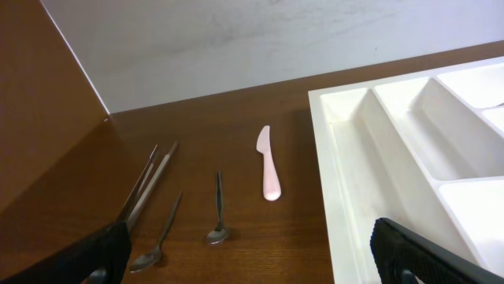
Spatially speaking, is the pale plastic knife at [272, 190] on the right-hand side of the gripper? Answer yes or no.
Yes
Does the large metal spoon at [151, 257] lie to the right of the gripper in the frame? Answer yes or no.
No
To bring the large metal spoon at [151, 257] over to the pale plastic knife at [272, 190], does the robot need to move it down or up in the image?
up
